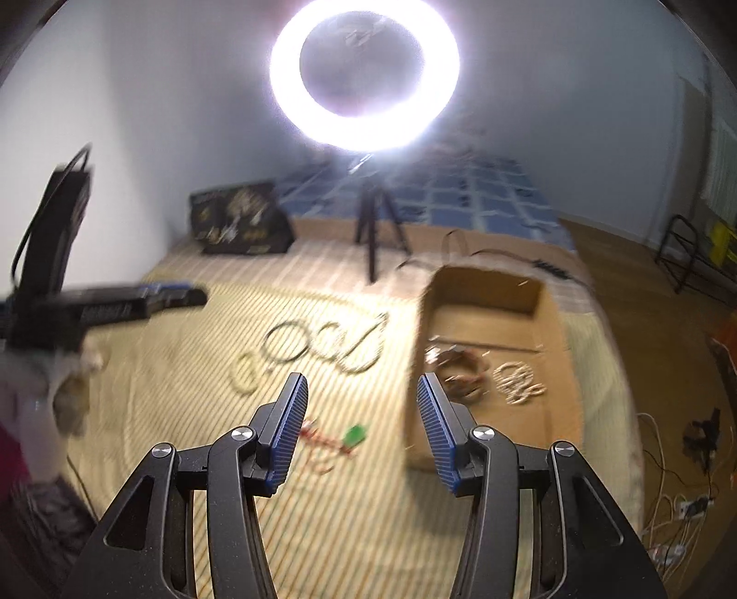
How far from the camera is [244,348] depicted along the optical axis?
0.372m

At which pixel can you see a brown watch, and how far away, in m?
[461, 369], 0.318 m

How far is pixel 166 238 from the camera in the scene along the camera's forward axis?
598mm

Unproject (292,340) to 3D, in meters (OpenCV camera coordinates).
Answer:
(-0.095, 0.047, 0.376)

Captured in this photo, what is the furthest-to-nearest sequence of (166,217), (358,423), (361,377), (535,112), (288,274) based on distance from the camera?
(535,112) → (166,217) → (288,274) → (361,377) → (358,423)

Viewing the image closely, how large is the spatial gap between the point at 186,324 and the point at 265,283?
0.159 meters

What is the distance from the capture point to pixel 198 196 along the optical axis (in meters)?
0.510

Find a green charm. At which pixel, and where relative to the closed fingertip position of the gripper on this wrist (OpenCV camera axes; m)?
(353,435), offset (-0.011, 0.098, 0.143)

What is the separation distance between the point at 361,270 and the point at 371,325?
0.139 m

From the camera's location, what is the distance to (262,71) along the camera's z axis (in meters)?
0.734

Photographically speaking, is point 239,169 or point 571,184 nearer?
point 239,169

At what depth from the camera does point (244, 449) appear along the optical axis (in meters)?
0.070

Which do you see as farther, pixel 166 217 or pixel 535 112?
pixel 535 112

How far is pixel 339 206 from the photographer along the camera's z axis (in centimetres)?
73.3

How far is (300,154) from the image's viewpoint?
44.62 inches

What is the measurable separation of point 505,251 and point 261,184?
0.493m

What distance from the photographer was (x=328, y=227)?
61.9 centimetres

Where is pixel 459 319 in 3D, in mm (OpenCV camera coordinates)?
(134, 19, 375)

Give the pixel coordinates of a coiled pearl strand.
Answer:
[518,383]
